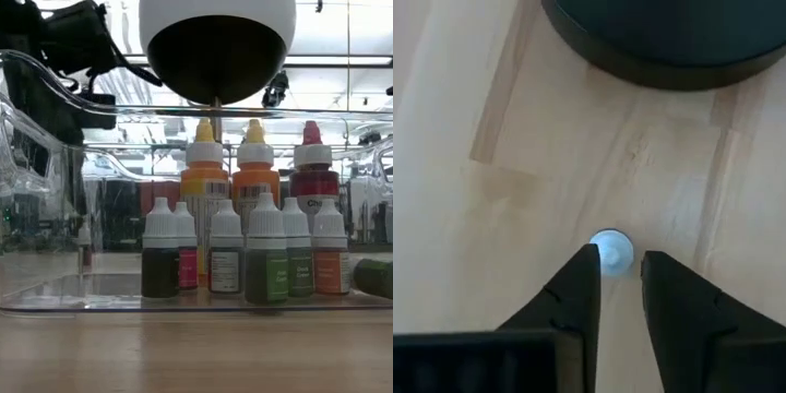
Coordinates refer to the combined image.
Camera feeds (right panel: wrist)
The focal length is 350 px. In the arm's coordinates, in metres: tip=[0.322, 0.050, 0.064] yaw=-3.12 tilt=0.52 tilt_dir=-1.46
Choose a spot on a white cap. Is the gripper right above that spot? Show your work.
White cap: pixel (613, 243)
Where the gripper would land: (621, 261)
Offset right in the picture ≈ -0.004 m
Offset up in the picture ≈ 0.008 m
Picture right, in the arm's axes = (cos(yaw), sin(yaw)) = (cos(-3.12), sin(-3.12)) = (-1.000, -0.022)
Picture up, in the arm's axes = (-sin(yaw), cos(yaw)) = (0.022, -1.000)
Move = offset right × picture right + offset up × picture up = -0.004 × (-1.000, -0.022) + 0.008 × (0.022, -1.000) = (0.004, -0.008) m
New position = tip + move = (0.322, 0.050) + (0.004, -0.008) = (0.326, 0.042) m
Distance to move = √(0.004² + (-0.008)²) = 0.009 m
Lined up (within 0.02 m)? 0.009 < 0.02, so yes
